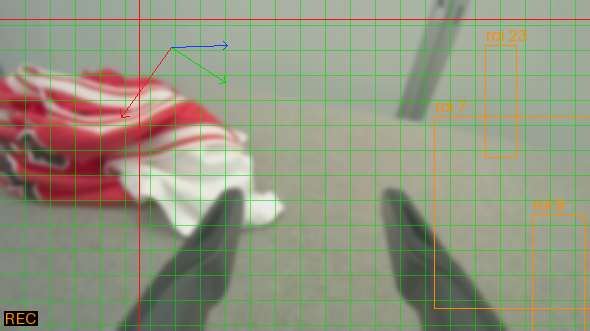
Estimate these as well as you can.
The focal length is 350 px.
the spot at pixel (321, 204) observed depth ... 27.9 centimeters
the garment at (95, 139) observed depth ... 21.9 centimeters
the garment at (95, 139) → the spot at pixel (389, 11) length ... 61.7 centimeters
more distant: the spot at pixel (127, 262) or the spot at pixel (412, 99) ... the spot at pixel (412, 99)
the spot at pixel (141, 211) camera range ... 24.5 centimeters
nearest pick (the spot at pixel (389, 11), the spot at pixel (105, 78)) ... the spot at pixel (105, 78)
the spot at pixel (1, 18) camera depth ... 70.5 centimeters
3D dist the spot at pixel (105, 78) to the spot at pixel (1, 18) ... 62.2 centimeters
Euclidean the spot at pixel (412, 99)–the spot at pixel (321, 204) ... 56.4 centimeters
